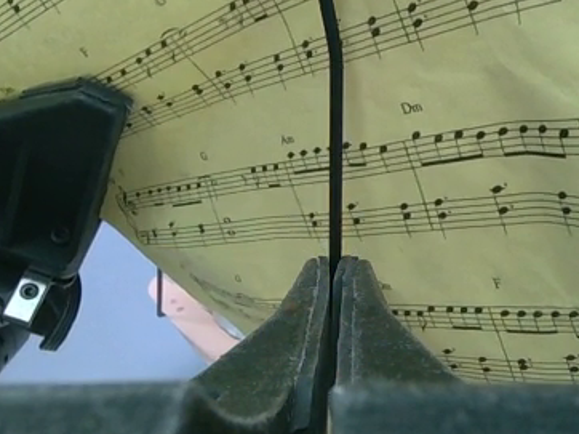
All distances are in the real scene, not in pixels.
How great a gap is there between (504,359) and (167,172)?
0.382 ft

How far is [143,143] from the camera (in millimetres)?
196

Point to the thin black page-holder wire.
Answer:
(336, 108)

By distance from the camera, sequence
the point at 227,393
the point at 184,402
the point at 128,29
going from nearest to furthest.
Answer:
the point at 184,402
the point at 227,393
the point at 128,29

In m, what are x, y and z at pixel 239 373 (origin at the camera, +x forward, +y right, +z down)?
(0.085, -0.006, 0.020)

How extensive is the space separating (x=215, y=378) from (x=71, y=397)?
49 mm

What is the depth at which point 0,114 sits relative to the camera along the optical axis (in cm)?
19.3

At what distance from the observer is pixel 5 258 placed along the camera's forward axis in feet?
0.766

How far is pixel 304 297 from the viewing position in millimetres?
118

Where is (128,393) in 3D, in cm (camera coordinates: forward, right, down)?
(3.7, -0.9, 1.0)

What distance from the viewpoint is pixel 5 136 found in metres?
0.200

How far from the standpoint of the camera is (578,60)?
0.116m

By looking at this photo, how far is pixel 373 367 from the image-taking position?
8.4 centimetres

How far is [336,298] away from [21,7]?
11.7 cm

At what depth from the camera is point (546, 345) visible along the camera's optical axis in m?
0.158

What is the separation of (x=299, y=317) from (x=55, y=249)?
0.494ft

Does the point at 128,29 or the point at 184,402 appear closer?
the point at 184,402
